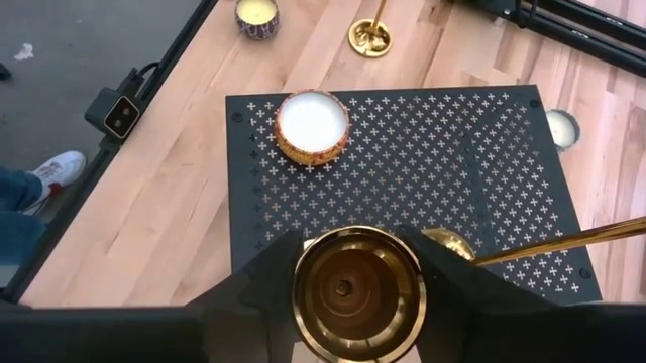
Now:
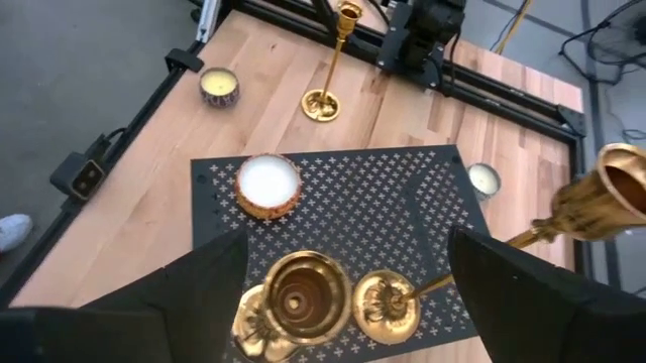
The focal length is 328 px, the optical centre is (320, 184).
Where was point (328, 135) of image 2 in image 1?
[377, 73]
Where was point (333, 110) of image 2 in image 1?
[384, 44]
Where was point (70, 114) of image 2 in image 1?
[110, 52]
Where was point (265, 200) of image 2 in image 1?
[309, 144]
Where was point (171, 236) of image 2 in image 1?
[207, 180]
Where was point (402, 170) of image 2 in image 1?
[467, 115]
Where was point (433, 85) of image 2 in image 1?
[507, 13]
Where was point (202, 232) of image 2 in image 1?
[239, 178]
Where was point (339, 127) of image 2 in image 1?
[390, 63]
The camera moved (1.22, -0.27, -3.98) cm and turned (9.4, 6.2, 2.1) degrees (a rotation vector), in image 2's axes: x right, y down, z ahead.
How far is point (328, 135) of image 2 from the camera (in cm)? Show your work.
Same point in image 1: (377, 73)
Lens distortion: small
With the camera's turn undone = (377, 73) rotated by (-9.4, -6.2, -2.1) degrees = (336, 130)
Disparity in x = 336 - 328 = 8 px, too small to triangulate
Depth by eye ~ 55.2 cm
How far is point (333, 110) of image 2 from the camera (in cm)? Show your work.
Same point in image 1: (384, 44)
Lens distortion: small
With the camera's turn undone = (384, 44) rotated by (-9.4, -6.2, -2.1) degrees = (341, 104)
Disparity in x = 341 - 333 = 8 px, too small to triangulate
Depth by eye ~ 56.9 cm
